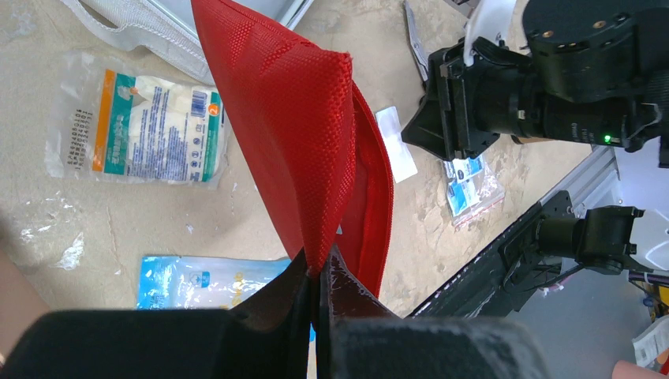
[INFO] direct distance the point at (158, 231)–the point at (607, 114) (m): 0.344
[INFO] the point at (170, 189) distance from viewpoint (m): 0.293
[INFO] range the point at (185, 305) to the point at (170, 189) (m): 0.102
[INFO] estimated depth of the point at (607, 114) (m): 0.212
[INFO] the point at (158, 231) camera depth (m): 0.289
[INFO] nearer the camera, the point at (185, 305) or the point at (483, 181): point at (185, 305)
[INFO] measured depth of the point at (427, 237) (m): 0.445
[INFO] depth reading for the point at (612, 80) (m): 0.187
